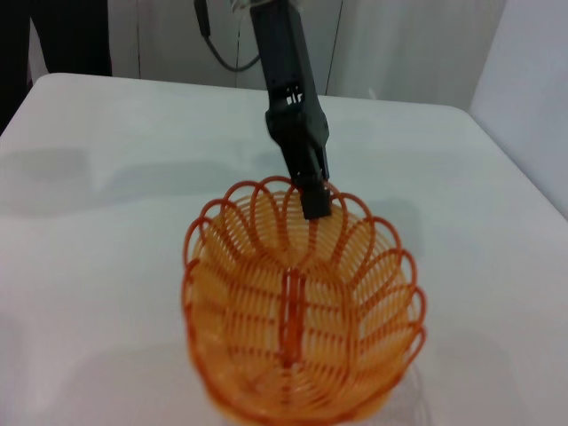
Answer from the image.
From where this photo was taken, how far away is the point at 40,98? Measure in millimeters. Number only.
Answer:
649
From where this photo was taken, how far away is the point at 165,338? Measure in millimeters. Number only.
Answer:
384
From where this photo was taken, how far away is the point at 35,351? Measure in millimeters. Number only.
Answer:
358
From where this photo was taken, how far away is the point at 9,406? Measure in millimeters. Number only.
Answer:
323
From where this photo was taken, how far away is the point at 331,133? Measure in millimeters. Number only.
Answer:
703
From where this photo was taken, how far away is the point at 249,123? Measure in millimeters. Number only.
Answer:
687
